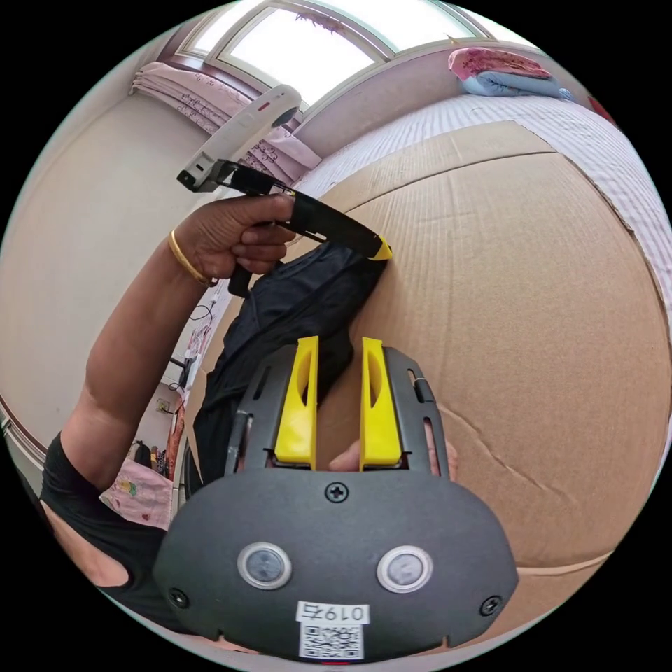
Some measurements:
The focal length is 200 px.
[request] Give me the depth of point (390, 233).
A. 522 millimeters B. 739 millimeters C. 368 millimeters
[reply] C
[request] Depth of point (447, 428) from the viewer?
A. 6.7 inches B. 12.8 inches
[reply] A
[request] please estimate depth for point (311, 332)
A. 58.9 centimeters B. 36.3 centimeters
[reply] B
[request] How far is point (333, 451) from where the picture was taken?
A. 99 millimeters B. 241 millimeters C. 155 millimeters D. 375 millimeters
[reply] B
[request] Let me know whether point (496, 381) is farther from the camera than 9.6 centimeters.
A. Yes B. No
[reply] A
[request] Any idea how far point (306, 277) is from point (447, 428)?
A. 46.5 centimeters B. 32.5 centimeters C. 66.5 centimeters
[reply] A
